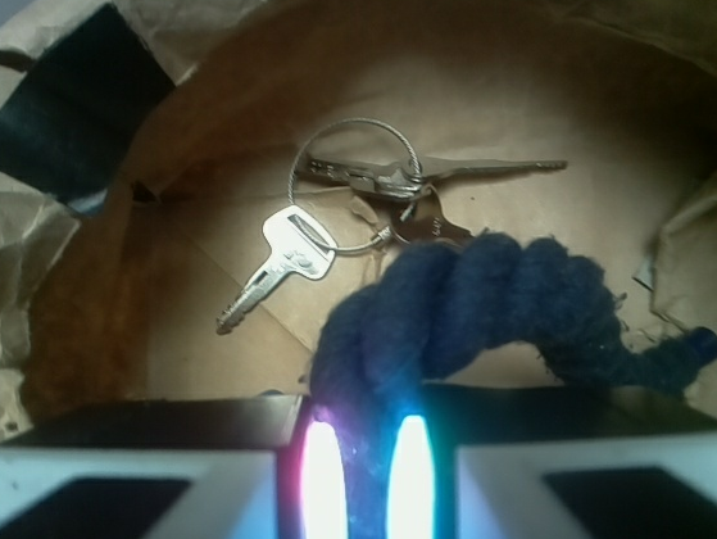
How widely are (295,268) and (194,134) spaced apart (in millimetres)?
59

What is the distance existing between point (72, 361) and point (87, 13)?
107 mm

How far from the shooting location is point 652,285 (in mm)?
145

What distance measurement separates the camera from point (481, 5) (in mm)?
130

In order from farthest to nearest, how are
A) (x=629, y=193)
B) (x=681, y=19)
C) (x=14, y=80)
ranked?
(x=629, y=193) > (x=681, y=19) > (x=14, y=80)

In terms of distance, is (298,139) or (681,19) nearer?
(681,19)

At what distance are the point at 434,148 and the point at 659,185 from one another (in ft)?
0.273

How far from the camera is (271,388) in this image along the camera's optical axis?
6.08 inches

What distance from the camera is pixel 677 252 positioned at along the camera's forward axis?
0.145 m

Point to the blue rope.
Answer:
(473, 299)

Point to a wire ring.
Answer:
(344, 212)

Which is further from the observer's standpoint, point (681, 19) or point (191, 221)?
point (191, 221)

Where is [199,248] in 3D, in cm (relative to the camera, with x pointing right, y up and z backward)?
(-6.2, 0.8, -16.4)

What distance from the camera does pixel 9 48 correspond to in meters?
0.067

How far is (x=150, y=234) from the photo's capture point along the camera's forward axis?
166mm

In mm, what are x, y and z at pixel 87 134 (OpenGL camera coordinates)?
(-51, 26, -76)

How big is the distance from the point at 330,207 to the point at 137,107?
0.276 feet

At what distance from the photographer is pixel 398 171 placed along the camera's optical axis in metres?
0.154

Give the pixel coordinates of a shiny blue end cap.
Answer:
(702,340)

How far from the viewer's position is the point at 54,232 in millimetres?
76
